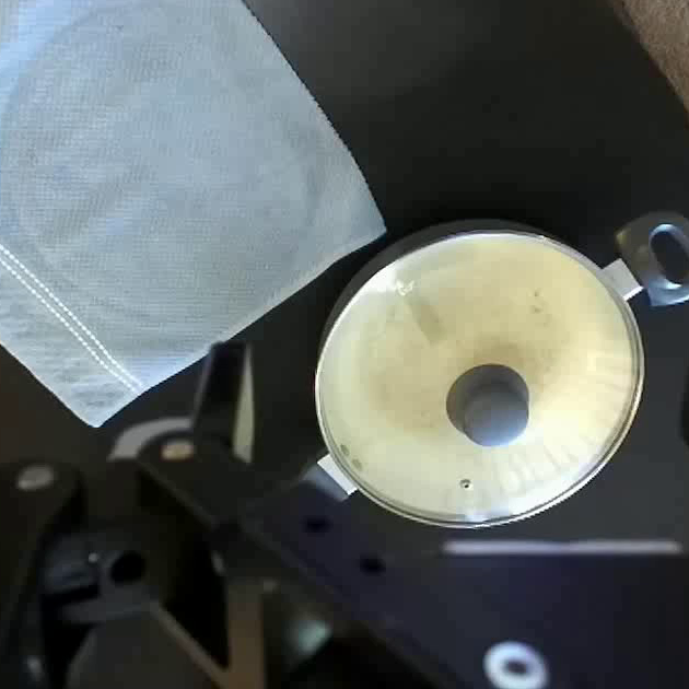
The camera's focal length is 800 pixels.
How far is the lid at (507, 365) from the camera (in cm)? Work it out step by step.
Actual span ≈ 27.2 cm
Opposite edges: (329, 449), (628, 309)
Apparent span = √((628 - 329)² + (449 - 309)²) = 330 px
Distance = focal length · actual span / apparent span = 800 · 27.2 / 330 = 65.9 cm
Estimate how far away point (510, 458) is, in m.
0.72
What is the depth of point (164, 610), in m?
0.11
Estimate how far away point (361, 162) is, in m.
0.66
